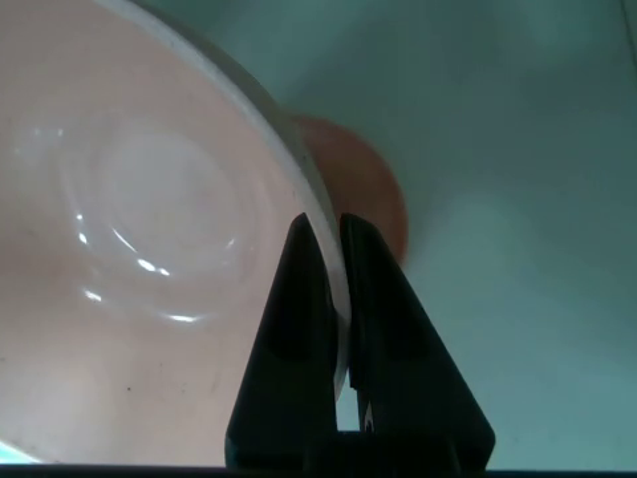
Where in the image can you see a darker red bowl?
[362,167]

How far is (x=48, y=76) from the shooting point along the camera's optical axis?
13.9 cm

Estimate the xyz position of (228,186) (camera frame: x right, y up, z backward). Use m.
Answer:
(-0.031, 0.018, -0.150)

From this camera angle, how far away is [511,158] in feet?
0.878

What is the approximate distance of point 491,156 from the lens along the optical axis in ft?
0.890

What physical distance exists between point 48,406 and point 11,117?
108mm

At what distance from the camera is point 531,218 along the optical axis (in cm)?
24.2

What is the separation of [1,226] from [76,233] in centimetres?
2.7

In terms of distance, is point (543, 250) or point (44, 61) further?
point (543, 250)

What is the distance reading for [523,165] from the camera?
0.865 feet

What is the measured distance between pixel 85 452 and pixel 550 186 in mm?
261

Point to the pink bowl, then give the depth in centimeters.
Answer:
(77, 227), 17.0 centimeters

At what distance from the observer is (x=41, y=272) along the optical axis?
6.70 inches

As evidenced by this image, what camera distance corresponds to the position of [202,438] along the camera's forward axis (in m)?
0.154

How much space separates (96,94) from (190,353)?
0.330 ft

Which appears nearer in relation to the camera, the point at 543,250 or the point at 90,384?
the point at 90,384

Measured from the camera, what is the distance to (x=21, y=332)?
166mm

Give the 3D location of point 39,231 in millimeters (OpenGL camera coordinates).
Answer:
(-111, 3, -167)

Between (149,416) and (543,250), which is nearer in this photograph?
(149,416)
